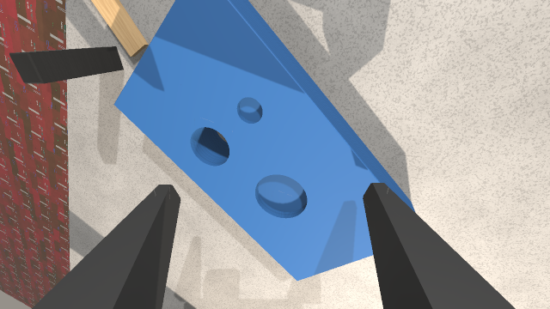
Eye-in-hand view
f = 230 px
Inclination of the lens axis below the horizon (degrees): 59
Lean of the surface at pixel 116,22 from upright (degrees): 90
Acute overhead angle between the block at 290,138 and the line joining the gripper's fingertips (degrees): 47
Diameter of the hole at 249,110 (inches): 0.6
